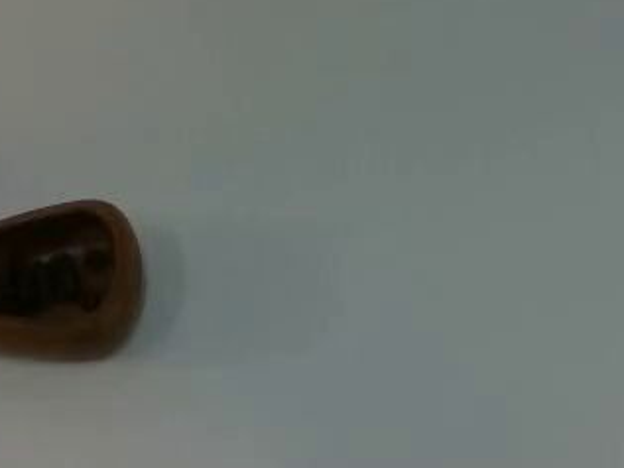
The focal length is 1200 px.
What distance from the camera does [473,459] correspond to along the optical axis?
0.44 meters

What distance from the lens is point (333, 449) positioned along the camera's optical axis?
45.2 centimetres

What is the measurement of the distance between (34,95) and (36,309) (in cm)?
14.6

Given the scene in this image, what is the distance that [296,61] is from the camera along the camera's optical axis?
61.1cm

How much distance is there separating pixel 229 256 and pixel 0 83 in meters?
0.17

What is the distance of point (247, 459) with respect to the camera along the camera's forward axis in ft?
1.48

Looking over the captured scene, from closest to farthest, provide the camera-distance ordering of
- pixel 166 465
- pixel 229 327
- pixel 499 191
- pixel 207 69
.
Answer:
pixel 166 465 < pixel 229 327 < pixel 499 191 < pixel 207 69

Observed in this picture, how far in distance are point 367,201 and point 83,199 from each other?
129 millimetres

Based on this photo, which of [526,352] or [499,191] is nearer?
[526,352]

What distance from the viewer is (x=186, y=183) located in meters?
0.56

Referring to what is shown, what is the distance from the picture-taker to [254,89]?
599 millimetres

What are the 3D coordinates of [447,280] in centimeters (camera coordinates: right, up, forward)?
(5.7, -2.0, 50.5)

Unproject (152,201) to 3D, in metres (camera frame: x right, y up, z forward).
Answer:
(-0.072, 0.015, 0.550)

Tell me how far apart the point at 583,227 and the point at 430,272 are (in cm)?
7.2

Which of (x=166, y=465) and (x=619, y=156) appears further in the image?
(x=619, y=156)

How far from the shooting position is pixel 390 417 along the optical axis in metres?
0.46

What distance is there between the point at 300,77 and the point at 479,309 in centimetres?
17.2

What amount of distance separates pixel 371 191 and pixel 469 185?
4.5cm

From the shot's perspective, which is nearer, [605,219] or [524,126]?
[605,219]

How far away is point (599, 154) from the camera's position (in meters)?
0.55

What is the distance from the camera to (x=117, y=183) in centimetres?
56.0

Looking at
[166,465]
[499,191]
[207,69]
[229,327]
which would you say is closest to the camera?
[166,465]

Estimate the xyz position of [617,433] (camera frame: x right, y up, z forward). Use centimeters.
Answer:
(11.5, -7.6, 44.6)
